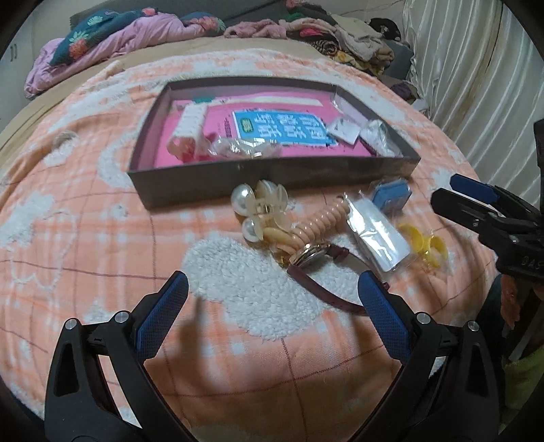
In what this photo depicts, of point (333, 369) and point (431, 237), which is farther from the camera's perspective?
point (431, 237)

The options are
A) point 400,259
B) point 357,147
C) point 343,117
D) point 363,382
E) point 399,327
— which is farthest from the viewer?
point 343,117

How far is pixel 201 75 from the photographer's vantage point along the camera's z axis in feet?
1.204

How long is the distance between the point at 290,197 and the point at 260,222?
0.051m

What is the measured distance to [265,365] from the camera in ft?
0.350

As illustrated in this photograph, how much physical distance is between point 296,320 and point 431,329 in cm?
9.0

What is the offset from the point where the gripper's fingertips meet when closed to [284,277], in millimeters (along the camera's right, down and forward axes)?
(9, 9, 14)

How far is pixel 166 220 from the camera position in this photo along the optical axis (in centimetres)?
15.0

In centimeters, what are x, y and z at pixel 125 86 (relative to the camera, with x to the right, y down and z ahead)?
(-33.6, -30.1, 32.5)

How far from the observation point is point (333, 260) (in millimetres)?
159

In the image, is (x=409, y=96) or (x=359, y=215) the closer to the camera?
(x=359, y=215)

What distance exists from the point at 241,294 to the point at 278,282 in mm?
28

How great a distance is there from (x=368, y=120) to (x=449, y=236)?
20.9 cm

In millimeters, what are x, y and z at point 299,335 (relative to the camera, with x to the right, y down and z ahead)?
(18, 78, 121)

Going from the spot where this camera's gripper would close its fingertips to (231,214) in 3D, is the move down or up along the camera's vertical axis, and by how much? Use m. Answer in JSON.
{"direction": "up", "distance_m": 0.036}

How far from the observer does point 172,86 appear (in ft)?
0.836

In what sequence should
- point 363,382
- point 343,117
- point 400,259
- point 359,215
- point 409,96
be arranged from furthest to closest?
point 409,96 > point 343,117 > point 359,215 > point 400,259 > point 363,382

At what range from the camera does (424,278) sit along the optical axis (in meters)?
0.157

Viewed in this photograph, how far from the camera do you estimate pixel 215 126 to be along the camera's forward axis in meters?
0.232

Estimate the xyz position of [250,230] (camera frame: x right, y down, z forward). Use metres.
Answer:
(-0.015, 0.010, 0.150)

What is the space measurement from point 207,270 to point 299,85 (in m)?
0.335

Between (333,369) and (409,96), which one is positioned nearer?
(333,369)

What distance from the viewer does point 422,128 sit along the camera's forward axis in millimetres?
376

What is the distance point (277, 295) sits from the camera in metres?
0.136

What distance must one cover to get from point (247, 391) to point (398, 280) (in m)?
0.151

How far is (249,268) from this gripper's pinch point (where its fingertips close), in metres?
0.020

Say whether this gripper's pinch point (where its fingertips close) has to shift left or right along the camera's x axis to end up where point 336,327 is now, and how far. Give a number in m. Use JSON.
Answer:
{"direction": "right", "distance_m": 0.045}
